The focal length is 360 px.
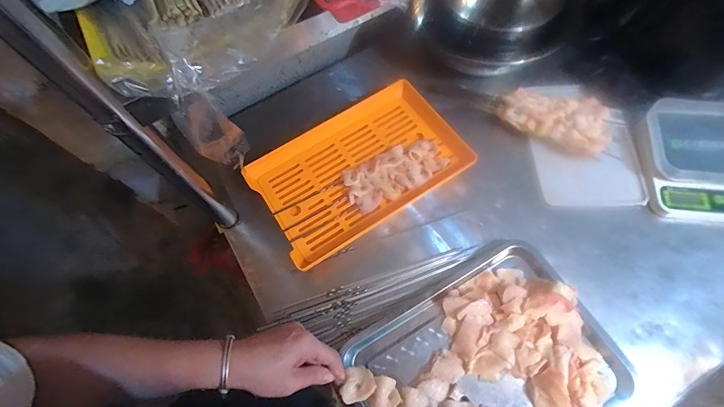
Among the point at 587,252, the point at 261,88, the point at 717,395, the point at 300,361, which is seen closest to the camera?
the point at 300,361

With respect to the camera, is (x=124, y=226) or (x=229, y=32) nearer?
(x=229, y=32)

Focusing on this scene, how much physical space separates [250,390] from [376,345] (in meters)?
0.218

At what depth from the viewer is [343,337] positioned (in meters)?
0.547

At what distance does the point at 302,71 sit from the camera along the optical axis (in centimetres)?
80.3

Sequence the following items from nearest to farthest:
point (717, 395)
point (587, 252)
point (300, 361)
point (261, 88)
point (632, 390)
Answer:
point (300, 361) → point (632, 390) → point (587, 252) → point (261, 88) → point (717, 395)

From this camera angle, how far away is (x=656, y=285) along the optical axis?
55.1 centimetres

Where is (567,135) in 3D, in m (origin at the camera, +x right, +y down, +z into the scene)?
(0.350, -0.115, 0.618)

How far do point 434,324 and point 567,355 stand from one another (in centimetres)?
17.7

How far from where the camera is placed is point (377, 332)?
20.90 inches

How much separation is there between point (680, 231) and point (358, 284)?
0.519 metres

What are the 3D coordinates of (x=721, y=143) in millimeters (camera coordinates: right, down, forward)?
(596, -99, 604)

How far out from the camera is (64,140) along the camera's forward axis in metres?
0.666

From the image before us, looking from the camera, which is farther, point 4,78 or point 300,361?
point 4,78

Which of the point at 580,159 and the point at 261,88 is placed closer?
the point at 580,159

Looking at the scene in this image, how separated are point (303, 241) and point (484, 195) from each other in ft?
1.031

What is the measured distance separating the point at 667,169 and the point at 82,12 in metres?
0.798

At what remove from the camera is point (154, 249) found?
1.502m

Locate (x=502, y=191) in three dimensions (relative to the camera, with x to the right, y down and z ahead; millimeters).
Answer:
(240, -20, 621)

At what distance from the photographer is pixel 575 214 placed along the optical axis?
0.598 m

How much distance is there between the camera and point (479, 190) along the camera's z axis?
624 mm

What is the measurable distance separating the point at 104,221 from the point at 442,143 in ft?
5.011

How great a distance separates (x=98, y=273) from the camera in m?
1.482
